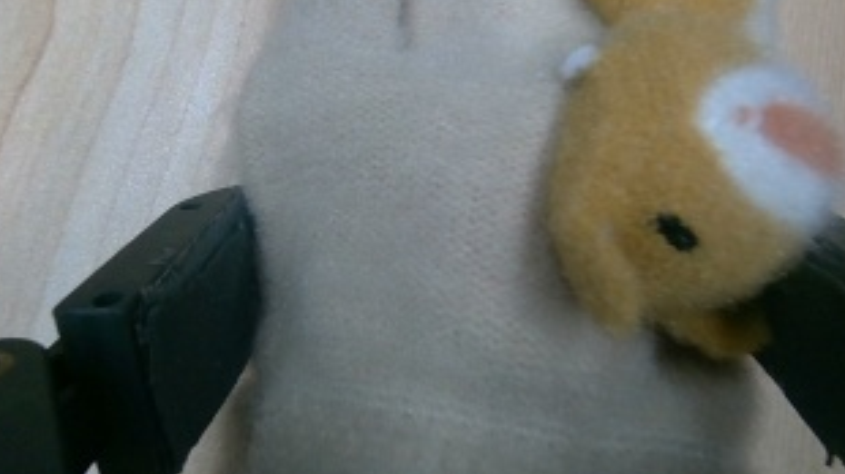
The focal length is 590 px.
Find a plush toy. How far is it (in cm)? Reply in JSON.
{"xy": [696, 170], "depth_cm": 6.2}
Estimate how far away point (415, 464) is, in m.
0.068
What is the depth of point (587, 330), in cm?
7.0
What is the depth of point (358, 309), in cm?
7.4
